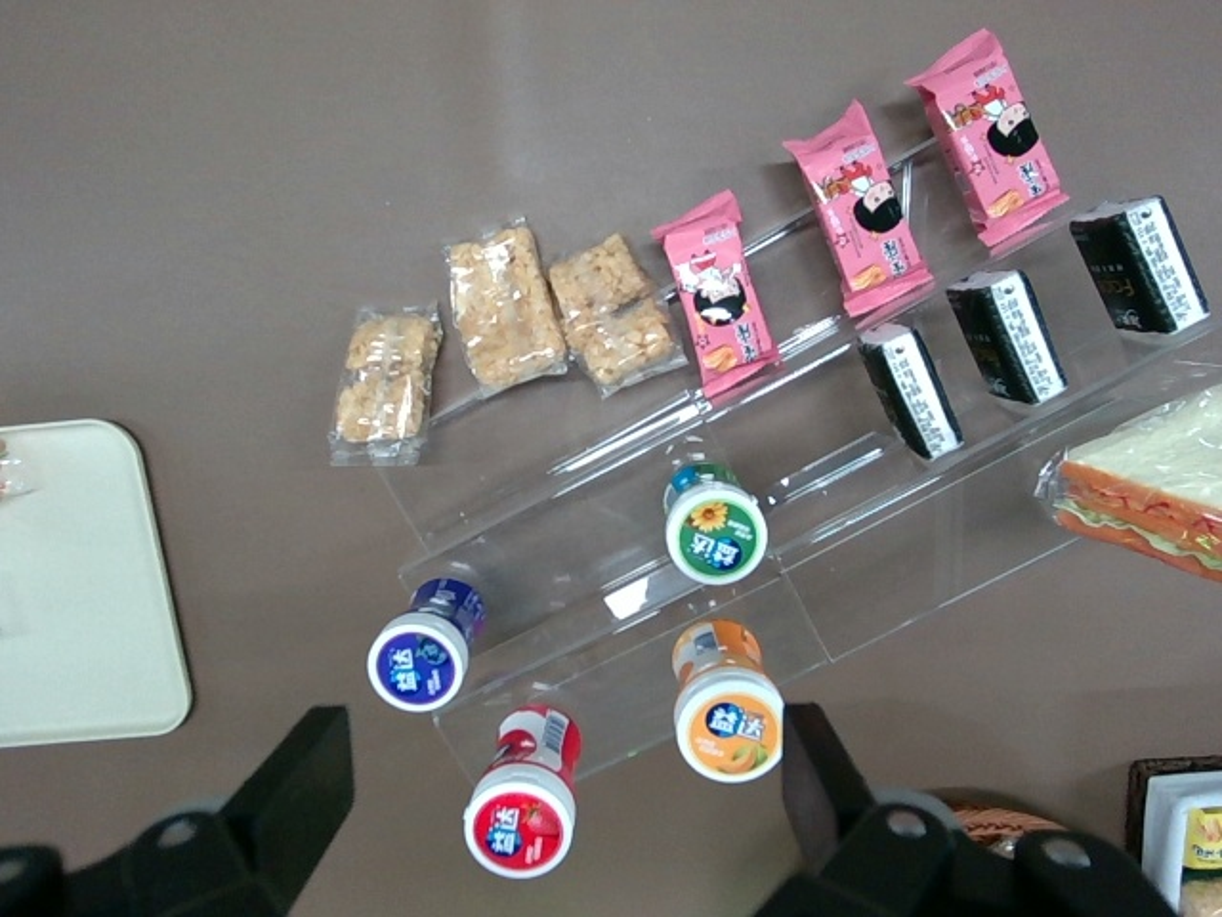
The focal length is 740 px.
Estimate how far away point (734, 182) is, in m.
0.528
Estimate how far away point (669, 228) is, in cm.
48.1
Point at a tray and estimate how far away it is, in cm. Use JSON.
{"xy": [77, 593], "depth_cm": 59.6}
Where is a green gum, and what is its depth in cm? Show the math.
Pixel: (716, 528)
Edges: (665, 525), (766, 525)
Size in pixels = 766 - 665 = 101 px
Real size ≈ 5.6 cm
Distance from the camera = focal length · real size / size in pixels = 740 · 5.6 / 101 = 41.0 cm
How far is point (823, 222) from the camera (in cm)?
48.0
